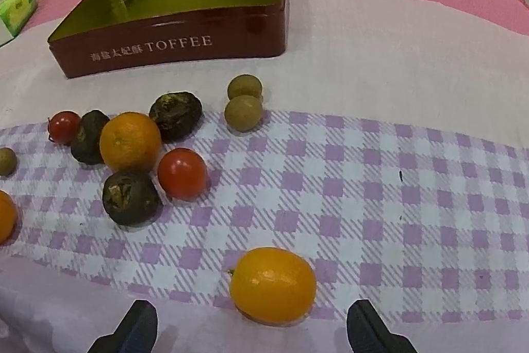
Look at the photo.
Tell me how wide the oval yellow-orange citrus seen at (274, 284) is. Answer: 1.6 in
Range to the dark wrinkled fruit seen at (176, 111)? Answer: 8.0 in
